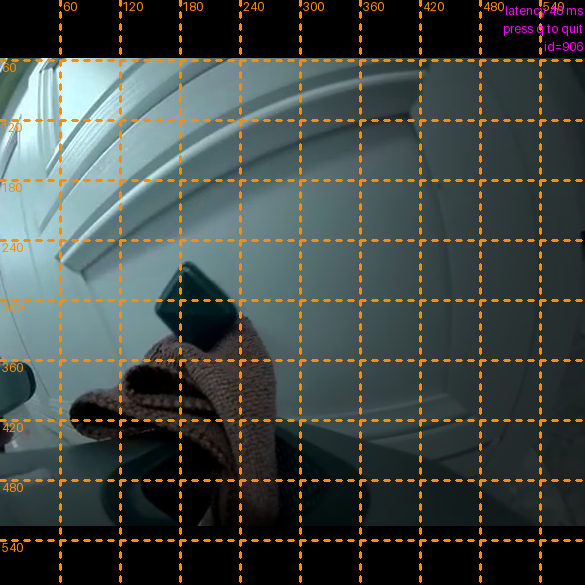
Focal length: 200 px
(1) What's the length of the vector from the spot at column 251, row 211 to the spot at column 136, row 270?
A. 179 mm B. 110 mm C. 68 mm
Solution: C. 68 mm
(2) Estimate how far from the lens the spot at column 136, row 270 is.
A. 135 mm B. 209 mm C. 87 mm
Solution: C. 87 mm
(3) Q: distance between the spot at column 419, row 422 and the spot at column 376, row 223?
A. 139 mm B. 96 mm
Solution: B. 96 mm
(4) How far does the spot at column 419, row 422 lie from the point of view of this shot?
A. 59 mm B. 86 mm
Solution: B. 86 mm
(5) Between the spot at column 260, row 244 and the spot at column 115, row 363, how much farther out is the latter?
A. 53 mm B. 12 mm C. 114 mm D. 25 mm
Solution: D. 25 mm
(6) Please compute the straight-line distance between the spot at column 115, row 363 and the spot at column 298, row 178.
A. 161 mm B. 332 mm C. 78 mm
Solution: A. 161 mm
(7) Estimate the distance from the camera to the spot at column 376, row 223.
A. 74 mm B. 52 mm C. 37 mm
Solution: A. 74 mm
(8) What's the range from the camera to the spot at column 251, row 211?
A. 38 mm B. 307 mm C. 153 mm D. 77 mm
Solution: D. 77 mm
